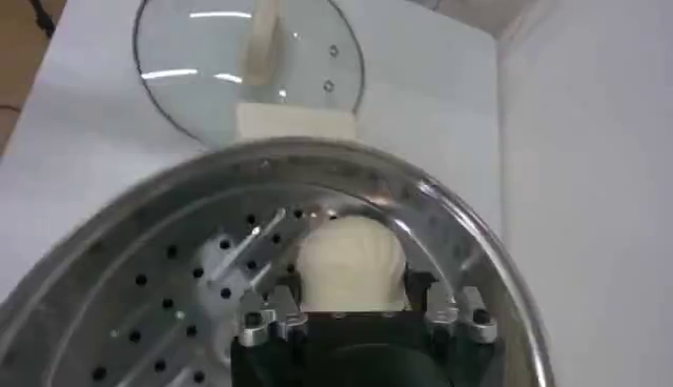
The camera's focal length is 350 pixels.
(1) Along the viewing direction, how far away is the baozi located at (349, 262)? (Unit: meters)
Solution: 0.196m.
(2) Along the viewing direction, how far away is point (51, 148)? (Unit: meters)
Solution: 0.354m.
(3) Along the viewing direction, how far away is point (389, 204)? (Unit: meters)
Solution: 0.244m.
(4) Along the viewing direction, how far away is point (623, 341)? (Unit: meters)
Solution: 0.346m.
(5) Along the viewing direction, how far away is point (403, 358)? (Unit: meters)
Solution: 0.114m.
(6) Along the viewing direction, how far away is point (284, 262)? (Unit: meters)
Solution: 0.241m.
